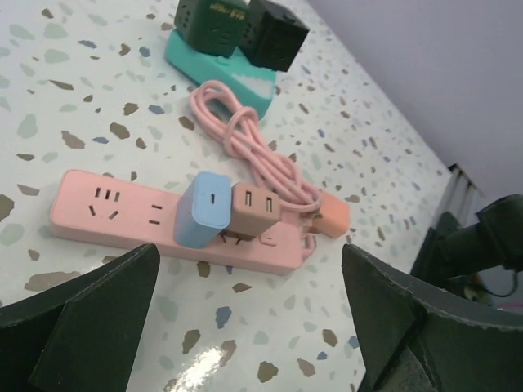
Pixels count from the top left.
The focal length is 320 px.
If the frame were rotated by two half-turns, where would the pink-orange block seen at [333, 216] sit relative to the teal power strip seen at [214, 69], left or right? Return JSON.
Answer:
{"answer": "right"}
Is the gripper's left side, from the camera's view, the side facing the pink-orange block seen at [333, 216]? Return JSON.
Answer:
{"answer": "no"}
